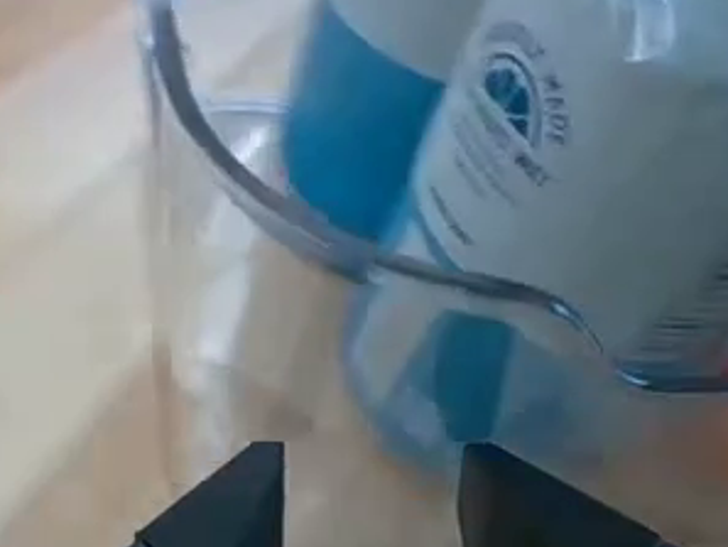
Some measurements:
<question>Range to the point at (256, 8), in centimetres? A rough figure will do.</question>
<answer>28 cm</answer>
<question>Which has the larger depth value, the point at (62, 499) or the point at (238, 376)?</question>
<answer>the point at (238, 376)</answer>
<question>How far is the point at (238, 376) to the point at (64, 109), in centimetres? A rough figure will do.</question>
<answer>10 cm</answer>
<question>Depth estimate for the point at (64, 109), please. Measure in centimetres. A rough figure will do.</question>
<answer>23 cm</answer>
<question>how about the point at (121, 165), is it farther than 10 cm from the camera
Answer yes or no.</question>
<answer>yes</answer>
